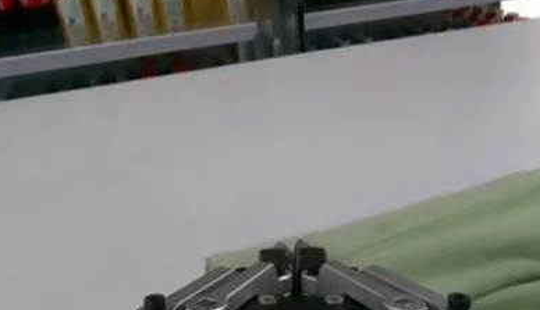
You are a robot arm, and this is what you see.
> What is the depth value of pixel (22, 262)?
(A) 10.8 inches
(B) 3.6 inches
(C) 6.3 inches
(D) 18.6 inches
A
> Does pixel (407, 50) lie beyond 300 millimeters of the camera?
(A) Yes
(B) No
A
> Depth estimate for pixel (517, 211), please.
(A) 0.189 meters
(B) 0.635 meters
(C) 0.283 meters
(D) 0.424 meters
C
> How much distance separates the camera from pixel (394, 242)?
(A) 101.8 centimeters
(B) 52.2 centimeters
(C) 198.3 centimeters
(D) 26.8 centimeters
D
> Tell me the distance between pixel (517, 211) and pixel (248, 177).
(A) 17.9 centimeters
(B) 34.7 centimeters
A
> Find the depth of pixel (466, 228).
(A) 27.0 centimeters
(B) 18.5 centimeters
A
